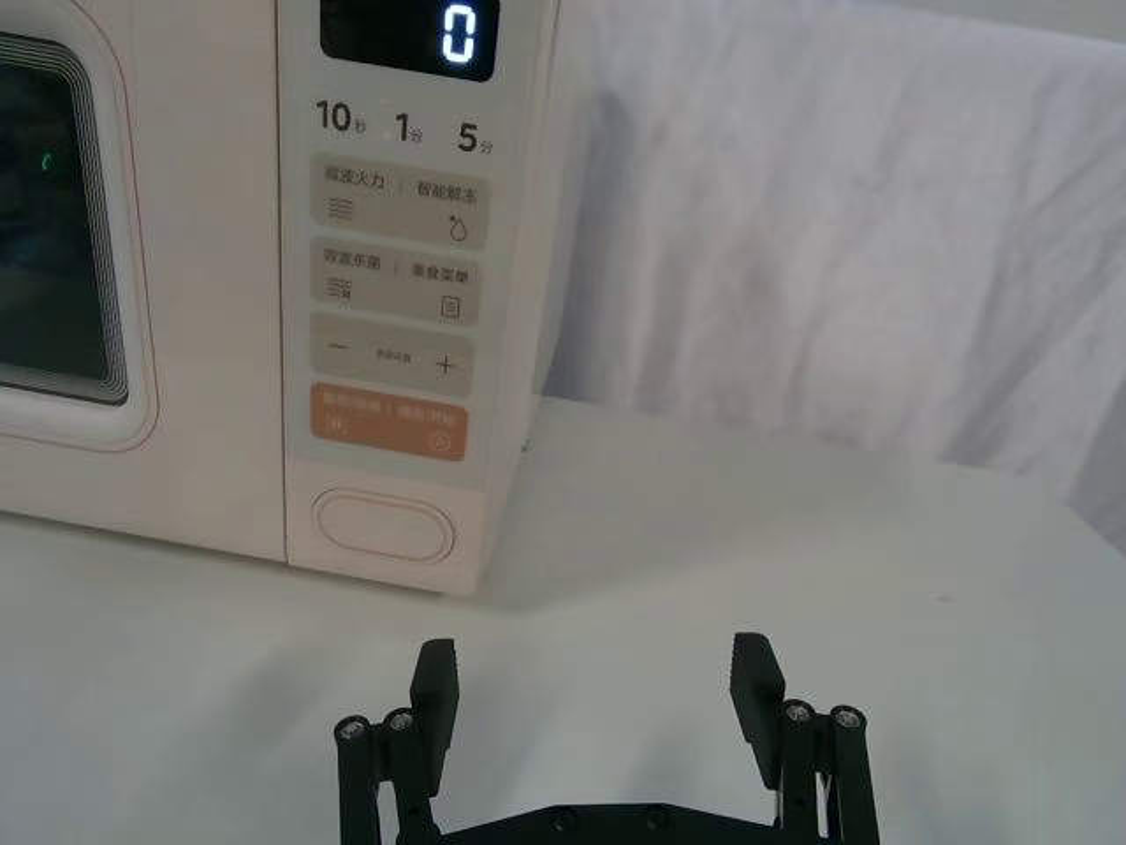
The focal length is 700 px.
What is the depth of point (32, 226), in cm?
24.0
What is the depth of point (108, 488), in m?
0.279
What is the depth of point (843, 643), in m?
0.320
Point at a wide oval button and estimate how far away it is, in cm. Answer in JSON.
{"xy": [382, 529], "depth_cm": 27.4}
